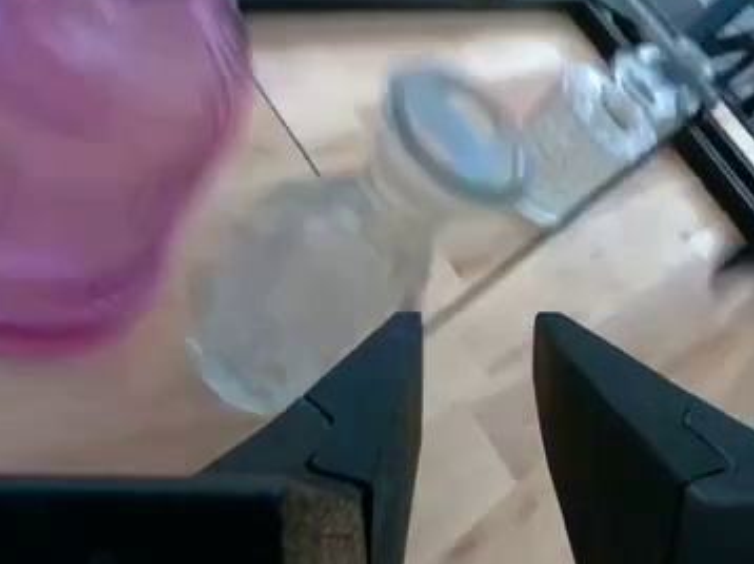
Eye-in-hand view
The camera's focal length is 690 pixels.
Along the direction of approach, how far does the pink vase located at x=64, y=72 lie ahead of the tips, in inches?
1.6 inches more.

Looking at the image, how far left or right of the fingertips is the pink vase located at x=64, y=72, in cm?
Estimate: 8.2 centimetres to the left.

